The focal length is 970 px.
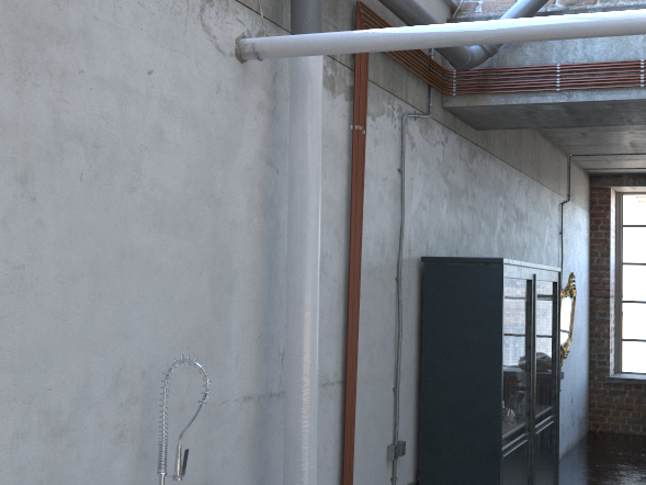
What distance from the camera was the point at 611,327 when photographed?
1483 centimetres

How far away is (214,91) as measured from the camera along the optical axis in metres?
4.03

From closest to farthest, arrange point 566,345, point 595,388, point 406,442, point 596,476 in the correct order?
1. point 406,442
2. point 596,476
3. point 566,345
4. point 595,388

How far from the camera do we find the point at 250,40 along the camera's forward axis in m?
4.20

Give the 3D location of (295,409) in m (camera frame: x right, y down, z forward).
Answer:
(-0.12, 0.73, 4.27)

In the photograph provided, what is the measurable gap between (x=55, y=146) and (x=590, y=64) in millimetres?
4636

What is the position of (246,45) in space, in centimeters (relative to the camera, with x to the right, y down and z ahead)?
(-33, -85, 420)

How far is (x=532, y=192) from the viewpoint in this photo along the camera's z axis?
34.4ft

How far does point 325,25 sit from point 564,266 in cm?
816

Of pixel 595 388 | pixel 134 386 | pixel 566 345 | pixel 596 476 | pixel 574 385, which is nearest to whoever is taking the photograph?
pixel 134 386

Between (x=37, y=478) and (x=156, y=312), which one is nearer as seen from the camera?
(x=37, y=478)

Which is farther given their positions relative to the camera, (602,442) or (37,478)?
(602,442)

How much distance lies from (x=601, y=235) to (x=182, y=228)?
39.2 ft

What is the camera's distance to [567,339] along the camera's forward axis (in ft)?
40.8

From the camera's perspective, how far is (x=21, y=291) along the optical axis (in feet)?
9.74

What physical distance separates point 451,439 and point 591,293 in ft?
29.3

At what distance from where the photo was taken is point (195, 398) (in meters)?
3.93

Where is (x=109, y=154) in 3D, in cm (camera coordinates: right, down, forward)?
(-74, -30, 336)

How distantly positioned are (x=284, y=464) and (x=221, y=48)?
1.82 meters

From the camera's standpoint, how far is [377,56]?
19.3 feet

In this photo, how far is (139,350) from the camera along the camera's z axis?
140 inches

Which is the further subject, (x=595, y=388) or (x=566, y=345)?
(x=595, y=388)

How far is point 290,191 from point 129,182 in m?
1.03
